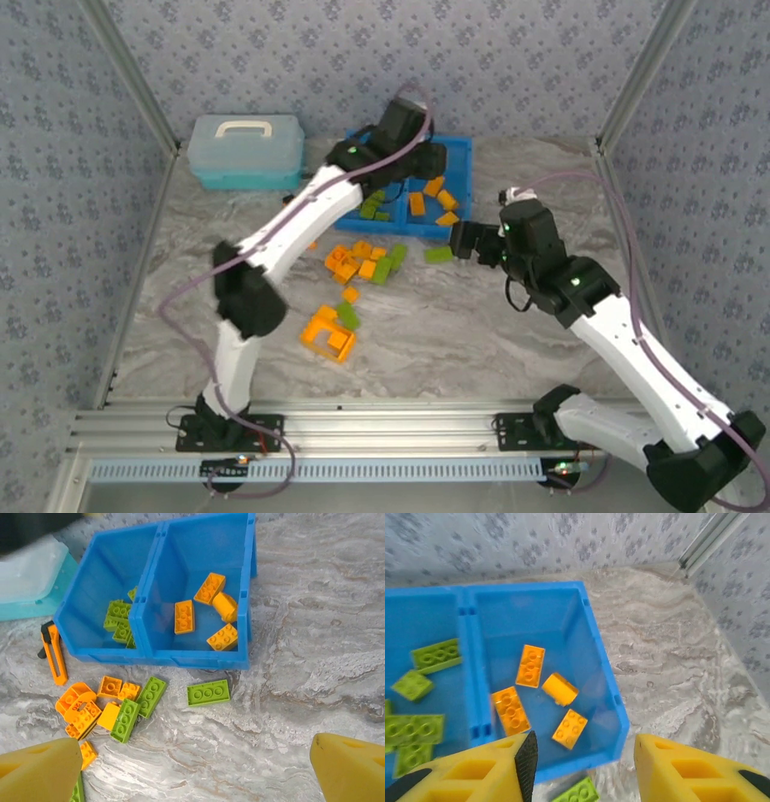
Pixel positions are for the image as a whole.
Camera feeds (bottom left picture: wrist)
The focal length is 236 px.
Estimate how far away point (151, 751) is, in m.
0.35
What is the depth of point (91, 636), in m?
0.44
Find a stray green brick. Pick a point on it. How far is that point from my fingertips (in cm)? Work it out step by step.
Where the fingertips would meet: pixel (196, 746), depth ≈ 9.3 cm
Stray green brick: pixel (208, 692), depth ≈ 35.8 cm
Forward = object depth − fingertip depth = 35.8 − 9.3 = 26.5 cm
Right of the fingertips ≈ 2.3 cm
Down from the fingertips ≈ 1.8 cm
Straight-line distance = √(forward² + right² + down²) = √(26.5² + 2.3² + 1.8²) = 26.7 cm
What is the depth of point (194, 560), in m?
0.46
